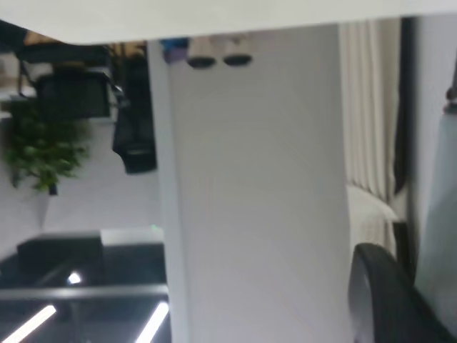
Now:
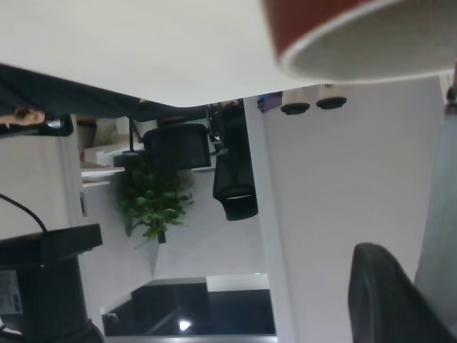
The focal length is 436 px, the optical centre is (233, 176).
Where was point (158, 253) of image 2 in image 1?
[48, 206]
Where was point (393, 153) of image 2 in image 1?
[292, 116]
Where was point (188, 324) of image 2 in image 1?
[79, 276]
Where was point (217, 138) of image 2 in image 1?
[119, 88]
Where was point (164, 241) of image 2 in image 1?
[55, 193]
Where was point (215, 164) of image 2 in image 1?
[116, 117]
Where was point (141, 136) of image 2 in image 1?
[31, 79]
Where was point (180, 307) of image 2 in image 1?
[71, 260]
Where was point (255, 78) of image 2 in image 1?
[157, 17]
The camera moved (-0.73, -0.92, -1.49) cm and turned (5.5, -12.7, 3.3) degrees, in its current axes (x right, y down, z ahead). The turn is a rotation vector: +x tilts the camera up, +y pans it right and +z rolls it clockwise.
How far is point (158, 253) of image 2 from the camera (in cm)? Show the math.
Match in image 1: (48, 206)
Lens distortion: small
Corrected for the turn = (48, 206) rotated by (-5.5, 12.7, -3.3) degrees = (155, 253)
Shift in x = 155 - 158 = -3 px, too small to triangulate
Depth ~ 576.5 cm
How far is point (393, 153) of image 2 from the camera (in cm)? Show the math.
Match in image 1: (292, 116)
Lens distortion: small
Corrected for the turn = (292, 116) rotated by (-5.5, 12.7, -3.3) degrees = (392, 150)
Shift in y = 150 - 153 = -3 px, too small to triangulate
Depth ~ 147.9 cm
